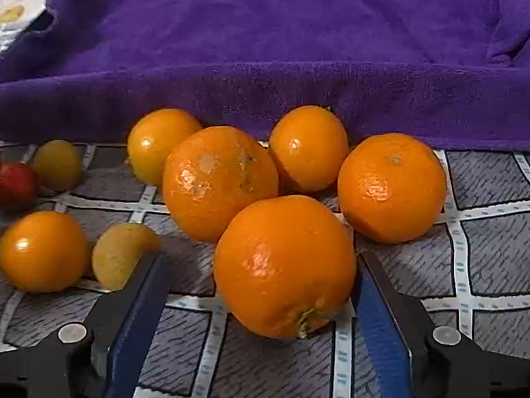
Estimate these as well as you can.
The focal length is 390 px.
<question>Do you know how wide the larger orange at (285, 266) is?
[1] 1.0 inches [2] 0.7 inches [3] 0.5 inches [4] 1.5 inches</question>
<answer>[4]</answer>
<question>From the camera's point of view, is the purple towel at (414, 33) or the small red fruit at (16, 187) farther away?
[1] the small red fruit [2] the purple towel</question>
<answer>[2]</answer>
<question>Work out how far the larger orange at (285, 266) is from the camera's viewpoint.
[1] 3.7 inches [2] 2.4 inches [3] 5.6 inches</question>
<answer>[1]</answer>
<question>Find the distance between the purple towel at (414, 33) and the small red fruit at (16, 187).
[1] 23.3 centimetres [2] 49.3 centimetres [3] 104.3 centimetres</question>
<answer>[1]</answer>
